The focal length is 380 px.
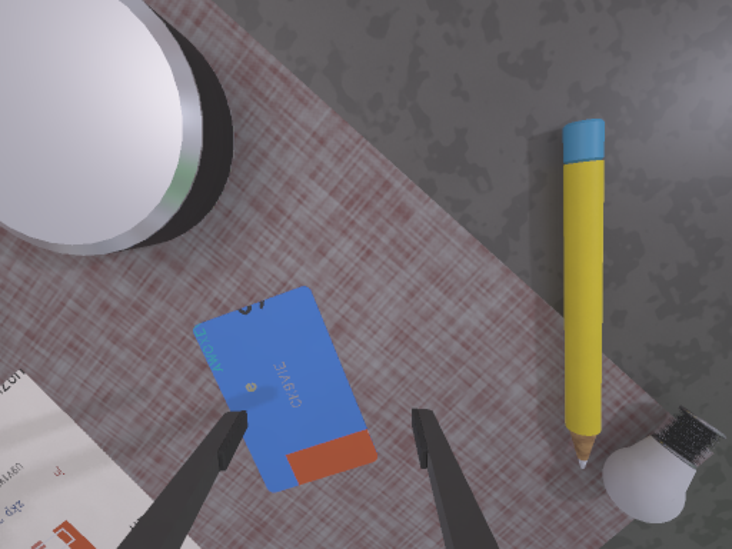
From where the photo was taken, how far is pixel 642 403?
0.530ft

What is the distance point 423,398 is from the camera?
6.46 inches

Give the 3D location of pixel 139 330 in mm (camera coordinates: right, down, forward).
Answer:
(-97, 24, 162)

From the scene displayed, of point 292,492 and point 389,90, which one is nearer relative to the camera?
point 389,90

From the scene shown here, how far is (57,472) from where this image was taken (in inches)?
6.94

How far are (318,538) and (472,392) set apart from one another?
102mm

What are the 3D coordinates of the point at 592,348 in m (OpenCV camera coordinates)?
(0.086, 0.028, 0.144)

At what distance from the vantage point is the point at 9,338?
0.539 feet

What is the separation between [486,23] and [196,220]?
129 mm

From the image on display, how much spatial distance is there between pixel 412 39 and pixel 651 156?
0.330 ft

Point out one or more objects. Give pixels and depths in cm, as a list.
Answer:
- can (106, 126): 11.3 cm
- bulb (658, 469): 14.4 cm
- marker (584, 280): 14.0 cm
- card (288, 389): 16.4 cm

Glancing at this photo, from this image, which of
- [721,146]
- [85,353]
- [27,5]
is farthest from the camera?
[85,353]

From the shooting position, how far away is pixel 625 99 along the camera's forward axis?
0.140 metres

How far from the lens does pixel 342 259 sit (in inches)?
6.05

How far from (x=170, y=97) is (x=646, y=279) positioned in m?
0.184

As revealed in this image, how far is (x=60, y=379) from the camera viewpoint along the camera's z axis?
16.7 centimetres

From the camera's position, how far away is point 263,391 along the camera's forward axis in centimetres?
16.5

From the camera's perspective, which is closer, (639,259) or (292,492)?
(639,259)
